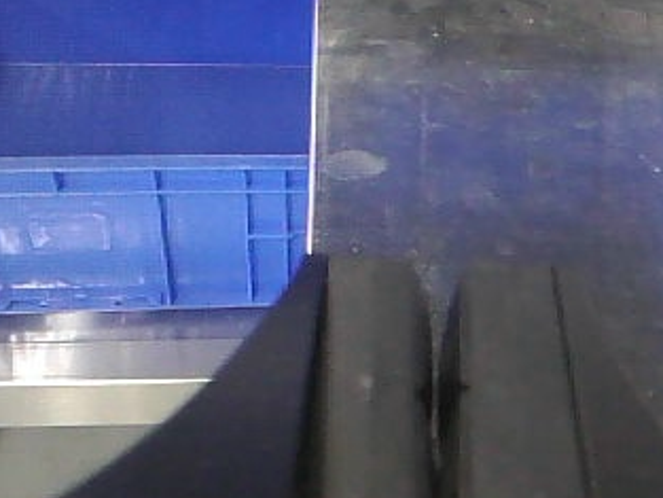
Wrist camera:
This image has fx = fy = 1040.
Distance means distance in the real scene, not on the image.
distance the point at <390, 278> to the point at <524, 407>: 2.4 centimeters
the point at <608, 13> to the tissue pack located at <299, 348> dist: can't see any tissue pack
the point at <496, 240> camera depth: 38.1 centimeters
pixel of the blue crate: <54, 128>
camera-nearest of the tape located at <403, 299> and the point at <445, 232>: not in view
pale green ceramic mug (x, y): pale green ceramic mug not found
